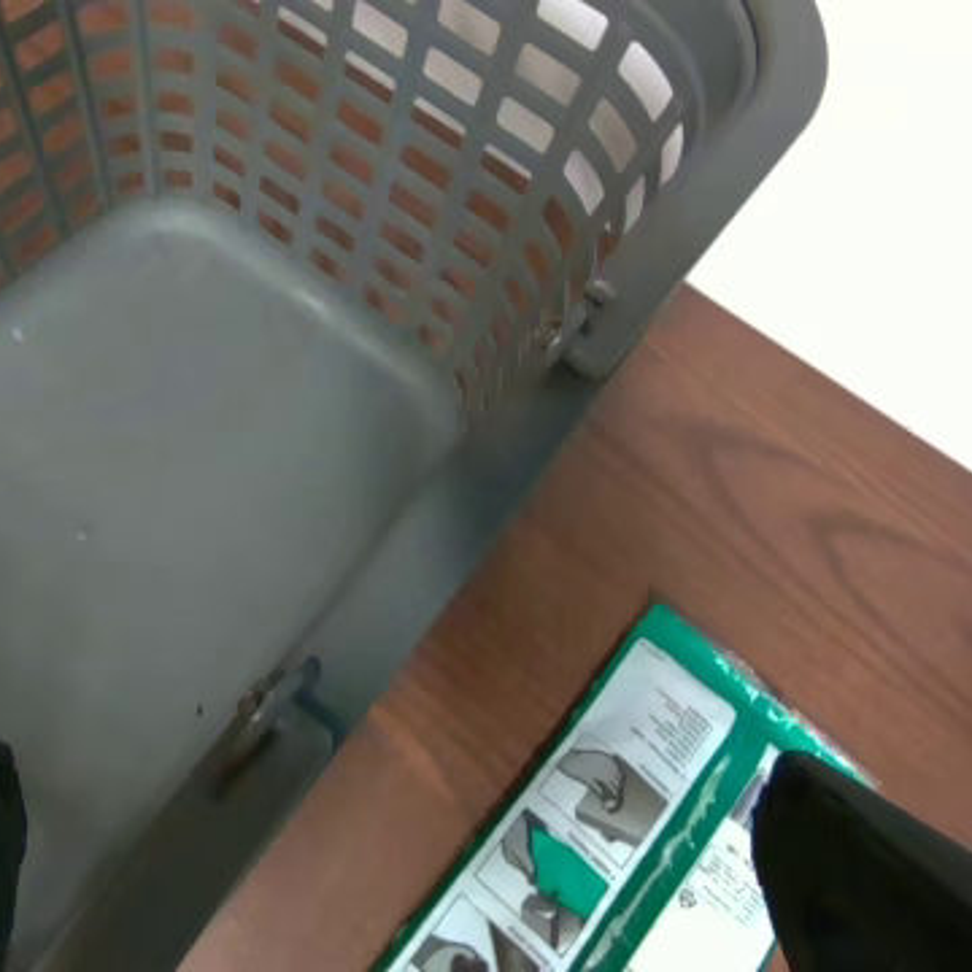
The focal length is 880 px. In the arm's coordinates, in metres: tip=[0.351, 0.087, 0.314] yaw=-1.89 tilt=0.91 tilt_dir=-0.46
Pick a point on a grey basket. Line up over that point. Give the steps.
Grey basket: at (446, 176)
Going straight down, the gripper lands at: (256, 876)
Gap right in the picture ≈ 0.052 m
Gap up in the picture ≈ 0.270 m
Picture right, in the arm's axes = (cos(yaw), sin(yaw)) = (cos(-1.89), sin(-1.89)) = (-0.314, -0.949)
Picture up, in the arm's axes = (-sin(yaw), cos(yaw)) = (0.949, -0.314)
Move = gap right × picture right + gap up × picture up = 0.052 × (-0.314, -0.949) + 0.270 × (0.949, -0.314) = (0.240, -0.134) m
New position = tip + move = (0.351, 0.087) + (0.240, -0.134) = (0.591, -0.047) m
Distance to move = √(0.240² + (-0.134)²) = 0.275 m
Lined up already (within 0.02 m)? 0.275 ≥ 0.02, so no
